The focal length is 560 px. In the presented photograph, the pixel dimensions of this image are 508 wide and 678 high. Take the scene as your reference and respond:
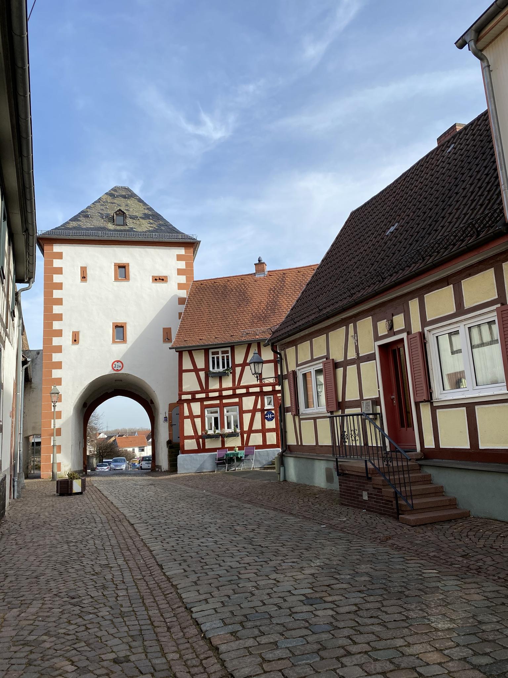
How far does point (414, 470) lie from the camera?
8734mm

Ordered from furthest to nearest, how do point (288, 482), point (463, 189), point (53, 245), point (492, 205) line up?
point (53, 245) → point (288, 482) → point (463, 189) → point (492, 205)

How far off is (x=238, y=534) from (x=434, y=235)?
5499 mm

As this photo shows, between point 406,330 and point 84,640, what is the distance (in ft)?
22.3

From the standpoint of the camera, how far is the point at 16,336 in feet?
52.2

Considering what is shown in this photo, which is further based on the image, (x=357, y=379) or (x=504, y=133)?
(x=357, y=379)

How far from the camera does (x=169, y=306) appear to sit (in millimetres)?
25750

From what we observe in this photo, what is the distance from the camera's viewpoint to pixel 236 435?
22266mm

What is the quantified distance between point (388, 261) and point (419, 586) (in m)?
6.60

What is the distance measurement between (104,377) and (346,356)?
16.2 m

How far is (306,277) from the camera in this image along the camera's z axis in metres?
25.3

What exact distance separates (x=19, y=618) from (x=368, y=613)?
2794 mm

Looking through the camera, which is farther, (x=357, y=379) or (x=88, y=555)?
(x=357, y=379)

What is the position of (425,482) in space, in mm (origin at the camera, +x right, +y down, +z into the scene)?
(2585, 2165, 8516)

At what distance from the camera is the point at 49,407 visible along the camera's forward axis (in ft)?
78.8

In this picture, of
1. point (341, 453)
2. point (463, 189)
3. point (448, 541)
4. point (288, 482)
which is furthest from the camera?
point (288, 482)

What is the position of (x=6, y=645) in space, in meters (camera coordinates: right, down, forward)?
(-1.74, 2.16, 3.97)

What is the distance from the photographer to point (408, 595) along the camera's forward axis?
4.59 metres

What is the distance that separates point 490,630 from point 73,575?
416 centimetres

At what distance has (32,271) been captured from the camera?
50.9 feet

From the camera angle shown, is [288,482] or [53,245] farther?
[53,245]

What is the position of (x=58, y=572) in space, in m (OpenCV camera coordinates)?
(-2.12, 2.52, 6.10)

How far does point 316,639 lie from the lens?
3.78 metres
